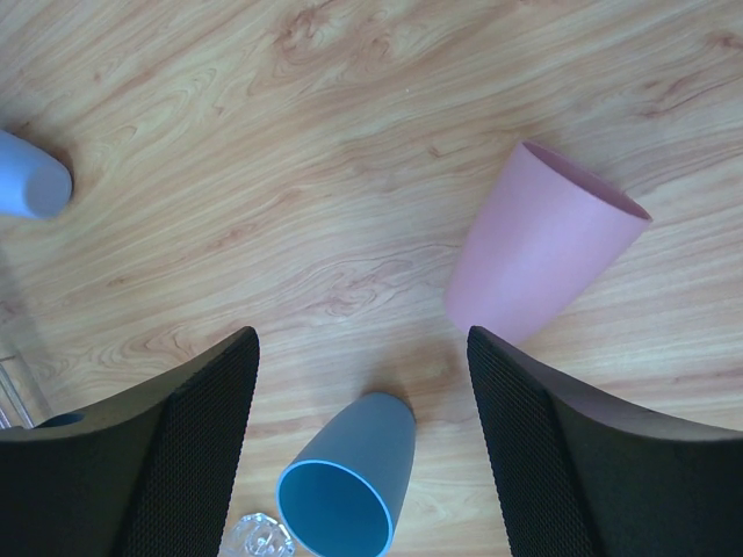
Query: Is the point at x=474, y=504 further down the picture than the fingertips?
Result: Yes.
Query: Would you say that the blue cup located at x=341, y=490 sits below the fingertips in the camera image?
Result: Yes.
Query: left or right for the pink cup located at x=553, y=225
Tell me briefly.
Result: Right!
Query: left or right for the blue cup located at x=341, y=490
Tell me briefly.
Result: Left!
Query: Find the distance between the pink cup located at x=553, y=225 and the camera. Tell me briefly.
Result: 21.0 cm, roughly.
